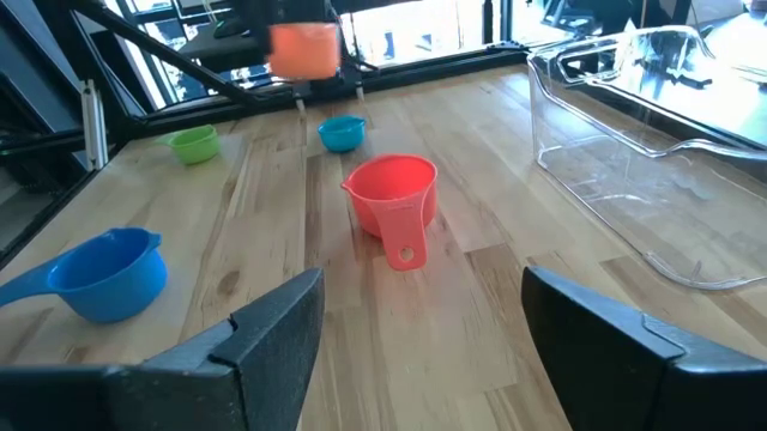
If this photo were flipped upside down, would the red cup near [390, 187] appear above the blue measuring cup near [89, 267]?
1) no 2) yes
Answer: 1
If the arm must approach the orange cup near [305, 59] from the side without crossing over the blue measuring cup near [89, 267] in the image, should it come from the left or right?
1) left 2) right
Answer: 2
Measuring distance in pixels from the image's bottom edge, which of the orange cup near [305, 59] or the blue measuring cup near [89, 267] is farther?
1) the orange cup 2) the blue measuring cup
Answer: 1
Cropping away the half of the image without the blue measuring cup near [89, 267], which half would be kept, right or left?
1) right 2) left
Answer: 2
